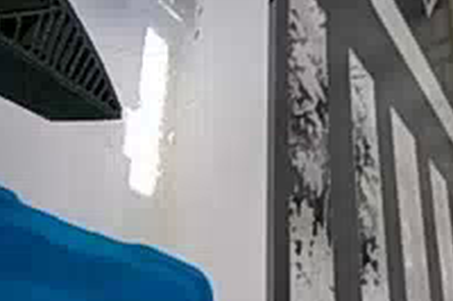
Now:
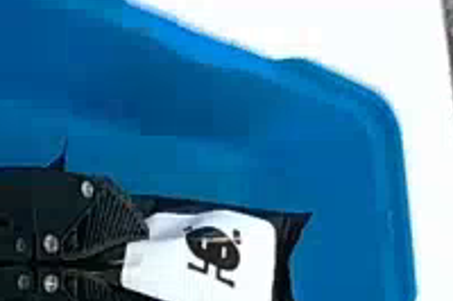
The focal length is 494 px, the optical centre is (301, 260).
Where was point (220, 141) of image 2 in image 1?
[72, 289]
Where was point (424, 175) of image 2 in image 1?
out of view
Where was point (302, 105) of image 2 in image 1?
[141, 276]
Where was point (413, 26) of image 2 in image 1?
[240, 199]
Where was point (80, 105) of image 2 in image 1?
out of view
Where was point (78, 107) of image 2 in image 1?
out of view
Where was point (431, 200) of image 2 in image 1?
out of view
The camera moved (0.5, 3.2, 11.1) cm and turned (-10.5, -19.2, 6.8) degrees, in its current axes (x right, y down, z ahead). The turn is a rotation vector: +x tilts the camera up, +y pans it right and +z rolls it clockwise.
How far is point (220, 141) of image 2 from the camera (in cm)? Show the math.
In image 1: (72, 289)
Lens distortion: small
With the camera's turn undone = (72, 289) rotated by (10.5, 19.2, -6.8) degrees = (251, 214)
Parallax in y = 214 - 141 = 73 px
Pixels from centre = 214 - 260 = -46 px
Depth = (focal length · move down - pixels from centre · move ahead) / parallax = (494 · 3.2 - (-46) · 11.1) / 73 = (1580.8 - (-510.6)) / 73 = 2091.4 / 73 = 28.6 cm
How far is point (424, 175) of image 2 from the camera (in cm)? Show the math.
In image 1: out of view, so can't triangulate
Depth ≈ 41.1 cm
